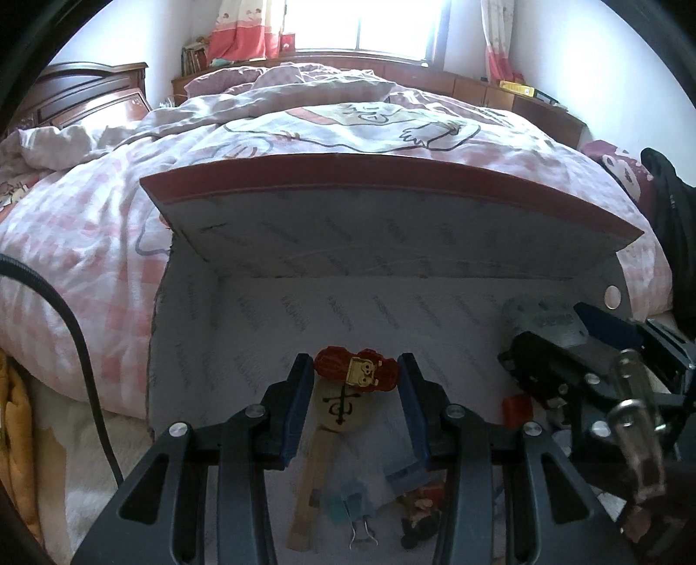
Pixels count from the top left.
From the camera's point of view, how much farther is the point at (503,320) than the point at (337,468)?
Around 4.0 centimeters

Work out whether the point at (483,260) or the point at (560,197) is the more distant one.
The point at (483,260)

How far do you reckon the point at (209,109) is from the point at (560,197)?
Around 46.9 centimeters

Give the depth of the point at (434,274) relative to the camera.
Around 16.2 centimeters

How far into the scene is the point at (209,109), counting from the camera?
Around 31.0 centimeters

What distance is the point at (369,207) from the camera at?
Around 10.0 centimeters

